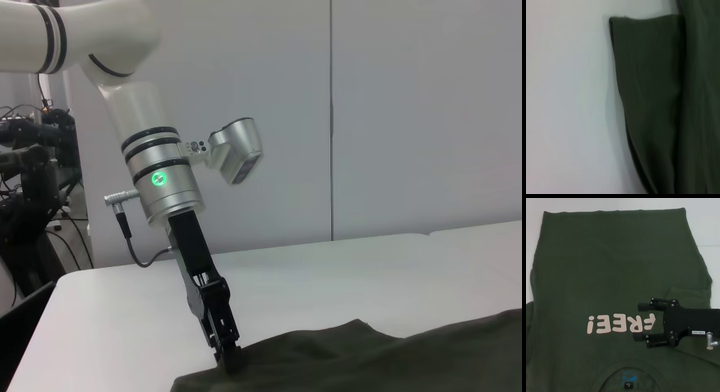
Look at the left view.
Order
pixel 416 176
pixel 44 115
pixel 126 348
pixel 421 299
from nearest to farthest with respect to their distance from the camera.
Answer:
pixel 126 348
pixel 421 299
pixel 416 176
pixel 44 115

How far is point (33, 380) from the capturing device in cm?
48.7

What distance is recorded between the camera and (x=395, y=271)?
704 millimetres

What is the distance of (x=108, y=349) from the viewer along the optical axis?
53.7cm

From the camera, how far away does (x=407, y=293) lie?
63.7 centimetres

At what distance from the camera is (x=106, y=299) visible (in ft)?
2.164

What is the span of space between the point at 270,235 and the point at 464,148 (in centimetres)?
37.0

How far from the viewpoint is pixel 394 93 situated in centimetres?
81.0

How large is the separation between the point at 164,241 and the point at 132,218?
65 mm

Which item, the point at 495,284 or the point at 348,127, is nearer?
the point at 495,284

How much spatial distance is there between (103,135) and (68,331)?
0.304m

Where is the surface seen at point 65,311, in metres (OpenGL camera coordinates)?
(-0.252, -0.143, -0.628)

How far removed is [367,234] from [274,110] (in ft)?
0.908

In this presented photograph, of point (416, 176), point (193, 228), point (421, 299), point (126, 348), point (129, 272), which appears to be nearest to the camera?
point (193, 228)

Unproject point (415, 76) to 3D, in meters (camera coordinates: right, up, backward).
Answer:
(0.244, 0.198, -0.810)

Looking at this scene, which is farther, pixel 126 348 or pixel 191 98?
pixel 191 98

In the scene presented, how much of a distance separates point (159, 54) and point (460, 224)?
23.62 inches

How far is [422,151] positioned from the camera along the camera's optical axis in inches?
33.44

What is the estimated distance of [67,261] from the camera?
1821 mm

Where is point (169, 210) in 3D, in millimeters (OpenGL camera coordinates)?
(-86, -11, -438)

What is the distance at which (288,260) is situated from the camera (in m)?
0.763

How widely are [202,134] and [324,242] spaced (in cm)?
27.3
